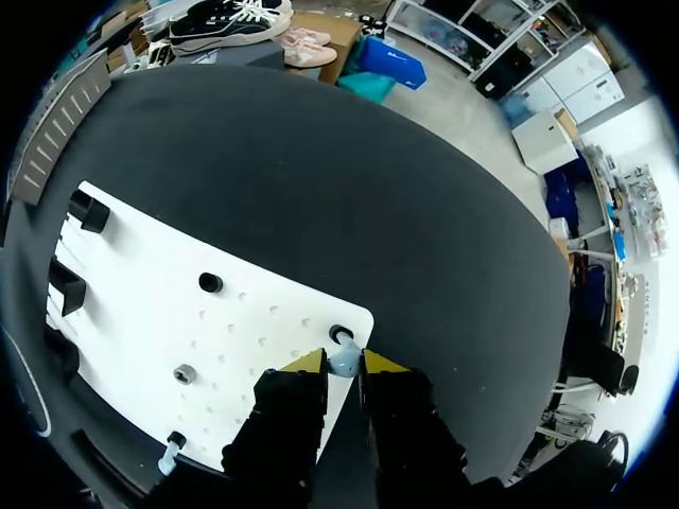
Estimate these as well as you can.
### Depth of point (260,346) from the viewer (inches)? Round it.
Depth: 5 inches.

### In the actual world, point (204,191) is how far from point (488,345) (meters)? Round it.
The distance is about 0.27 meters.

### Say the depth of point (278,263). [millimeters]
It's about 134 millimeters away.

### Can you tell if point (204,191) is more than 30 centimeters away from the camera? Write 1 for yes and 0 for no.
0

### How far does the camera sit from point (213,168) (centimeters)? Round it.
It's roughly 13 centimeters from the lens.

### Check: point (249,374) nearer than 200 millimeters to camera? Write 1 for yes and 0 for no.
1

